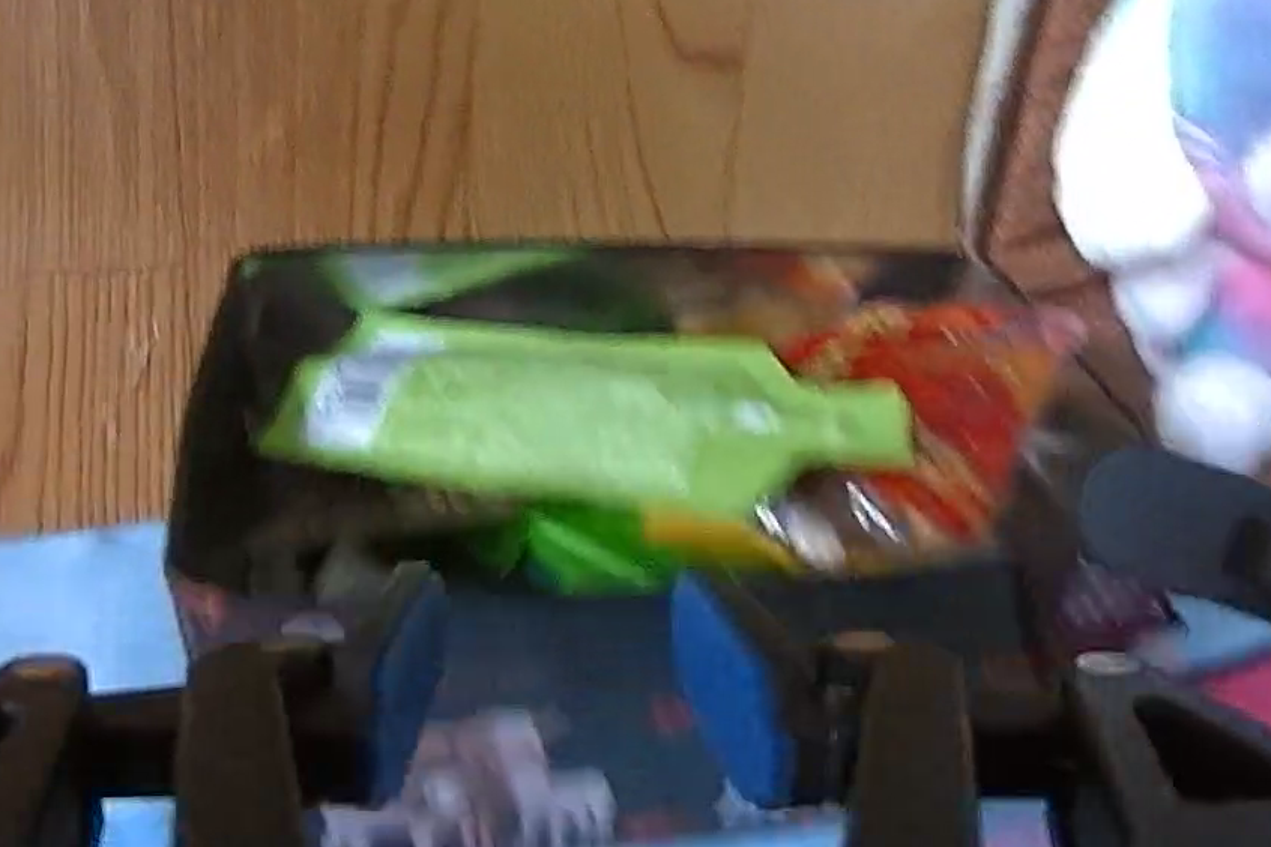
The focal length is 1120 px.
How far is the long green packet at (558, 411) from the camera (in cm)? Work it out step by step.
Physical span ≈ 13.4 cm
Edges: (288, 387), (910, 444)
Span in pixels = √((910 - 288)² + (444 - 387)²) = 625 px
Depth = focal length × physical span / span in pixels = 1120 × 13.4 / 625 = 24.0 cm
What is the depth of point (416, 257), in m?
0.278
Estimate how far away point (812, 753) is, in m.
0.097
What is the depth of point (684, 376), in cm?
24.9
